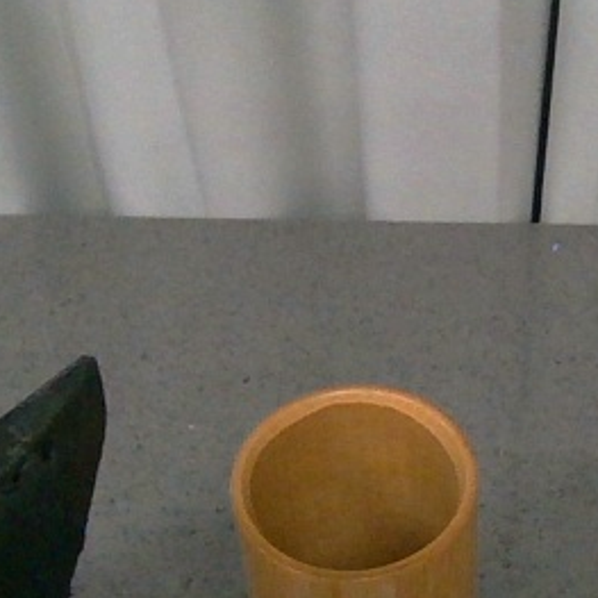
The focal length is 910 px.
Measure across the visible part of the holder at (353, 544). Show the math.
Actual size ~ 7.3 cm
Opposite edges: (244, 551), (476, 551)
Apparent size = 476 - 244 = 232 px
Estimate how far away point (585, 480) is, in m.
0.454
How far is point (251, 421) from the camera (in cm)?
49.5
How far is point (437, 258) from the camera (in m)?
0.625
